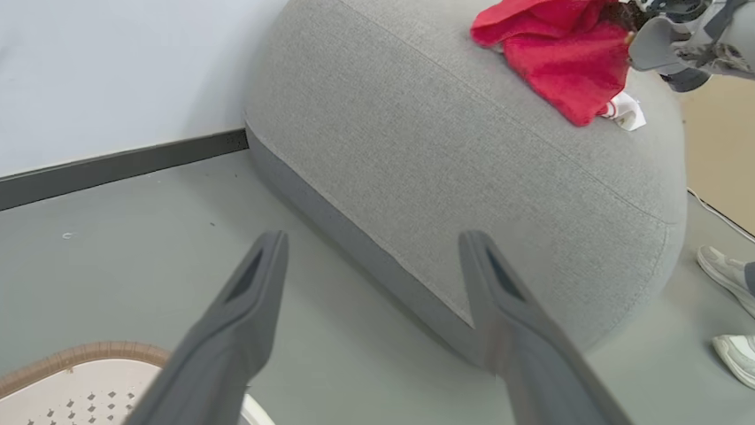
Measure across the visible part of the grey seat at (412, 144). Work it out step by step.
Real size ≈ 53.7 cm
Opposite edges: (252, 64), (670, 273)
Apparent size = √((670 - 252)² + (273 - 64)²) = 467 px
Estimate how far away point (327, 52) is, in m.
0.51
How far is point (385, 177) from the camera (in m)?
0.50
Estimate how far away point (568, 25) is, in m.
0.43
